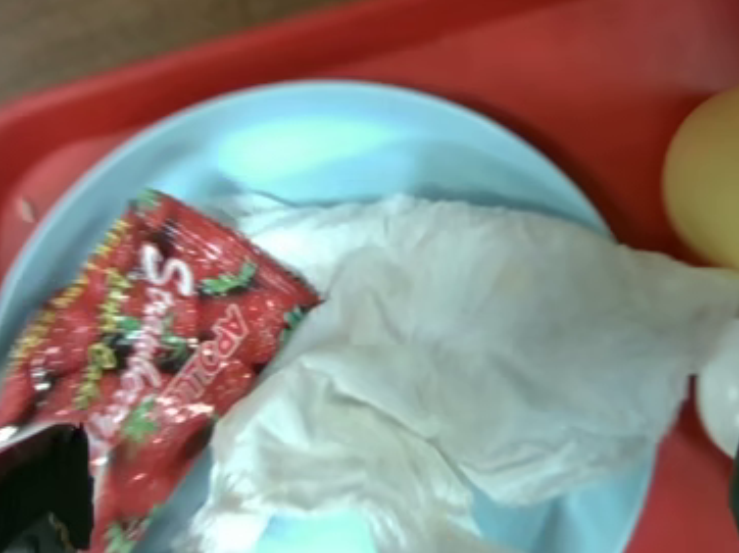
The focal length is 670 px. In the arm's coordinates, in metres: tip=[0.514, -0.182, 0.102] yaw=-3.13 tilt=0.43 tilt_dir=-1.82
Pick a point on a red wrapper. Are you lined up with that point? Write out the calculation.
Red wrapper: at (139, 356)
Going straight down, the gripper lands at: (376, 331)
Error right in the picture ≈ -0.063 m
Error up in the picture ≈ -0.005 m
Picture right, in the arm's axes = (cos(yaw), sin(yaw)) = (cos(-3.13), sin(-3.13)) = (-1.000, -0.012)
Picture up, in the arm's axes = (-sin(yaw), cos(yaw)) = (0.012, -1.000)
Move = error right × picture right + error up × picture up = -0.063 × (-1.000, -0.012) + (-0.005) × (0.012, -1.000) = (0.063, 0.006) m
Goal = tip + move = (0.514, -0.182) + (0.063, 0.006) = (0.577, -0.176) m
Length of the move = √(0.063² + 0.006²) = 0.063 m
Lined up (within 0.02 m)? 0.063 ≥ 0.02, so no
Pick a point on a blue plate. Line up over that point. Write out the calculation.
Blue plate: at (292, 141)
Going straight down, the gripper lands at: (376, 331)
Error right in the picture ≈ -0.023 m
Error up in the picture ≈ 0.053 m
Picture right, in the arm's axes = (cos(yaw), sin(yaw)) = (cos(-3.13), sin(-3.13)) = (-1.000, -0.012)
Picture up, in the arm's axes = (-sin(yaw), cos(yaw)) = (0.012, -1.000)
Move = error right × picture right + error up × picture up = -0.023 × (-1.000, -0.012) + 0.053 × (0.012, -1.000) = (0.024, -0.053) m
Goal = tip + move = (0.514, -0.182) + (0.024, -0.053) = (0.538, -0.235) m
Length of the move = √(0.024² + (-0.053)²) = 0.058 m
Lined up to begin with (within 0.02 m)? 0.058 ≥ 0.02, so no
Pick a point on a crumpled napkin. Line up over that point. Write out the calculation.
Crumpled napkin: at (476, 366)
Going straight down, the gripper lands at: (376, 331)
Error right in the picture ≈ 0.027 m
Error up in the picture ≈ -0.009 m
Picture right, in the arm's axes = (cos(yaw), sin(yaw)) = (cos(-3.13), sin(-3.13)) = (-1.000, -0.012)
Picture up, in the arm's axes = (-sin(yaw), cos(yaw)) = (0.012, -1.000)
Move = error right × picture right + error up × picture up = 0.027 × (-1.000, -0.012) + (-0.009) × (0.012, -1.000) = (-0.027, 0.009) m
Goal = tip + move = (0.514, -0.182) + (-0.027, 0.009) = (0.487, -0.173) m
Length of the move = √((-0.027)² + 0.009²) = 0.028 m
Lined up to begin with (within 0.02 m)? 0.028 ≥ 0.02, so no
